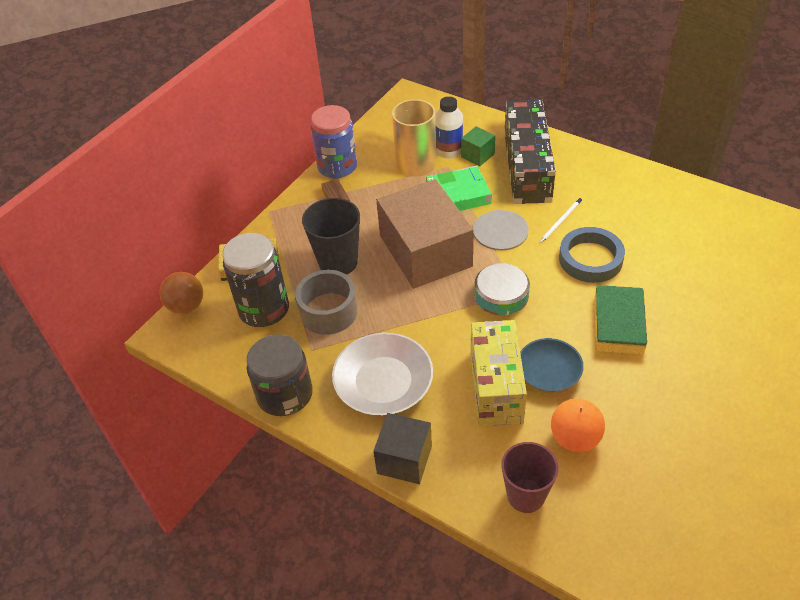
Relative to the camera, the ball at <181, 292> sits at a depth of 127 centimeters.
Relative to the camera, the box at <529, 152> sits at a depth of 142 centimeters.
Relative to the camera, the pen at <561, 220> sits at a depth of 140 centimeters.
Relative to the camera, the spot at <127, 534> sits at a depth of 207 centimeters.
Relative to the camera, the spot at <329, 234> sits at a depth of 137 centimeters.
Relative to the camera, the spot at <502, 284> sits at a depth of 127 centimeters.
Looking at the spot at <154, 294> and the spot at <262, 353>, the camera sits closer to the spot at <262, 353>.
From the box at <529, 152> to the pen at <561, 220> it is 13 centimeters.
